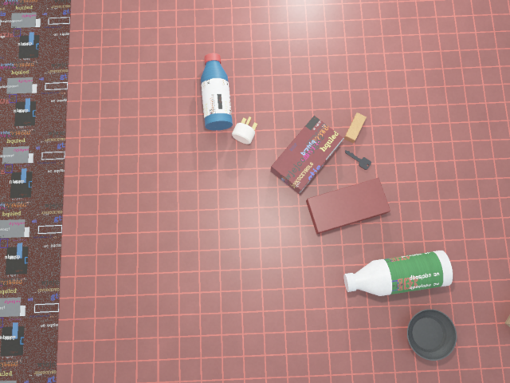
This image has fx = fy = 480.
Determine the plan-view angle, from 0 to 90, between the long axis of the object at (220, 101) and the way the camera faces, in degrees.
5
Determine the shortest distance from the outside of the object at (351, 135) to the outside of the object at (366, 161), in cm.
1.7
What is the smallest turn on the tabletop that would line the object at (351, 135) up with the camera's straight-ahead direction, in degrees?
28
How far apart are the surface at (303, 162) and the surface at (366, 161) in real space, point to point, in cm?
12.3
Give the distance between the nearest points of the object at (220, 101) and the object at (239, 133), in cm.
0.6
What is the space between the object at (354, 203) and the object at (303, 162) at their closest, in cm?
1.6
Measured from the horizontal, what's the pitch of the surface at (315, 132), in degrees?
0
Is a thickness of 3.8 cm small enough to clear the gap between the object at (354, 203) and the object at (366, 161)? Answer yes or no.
No
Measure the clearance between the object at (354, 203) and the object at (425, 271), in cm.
7.2
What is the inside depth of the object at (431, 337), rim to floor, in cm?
2.0
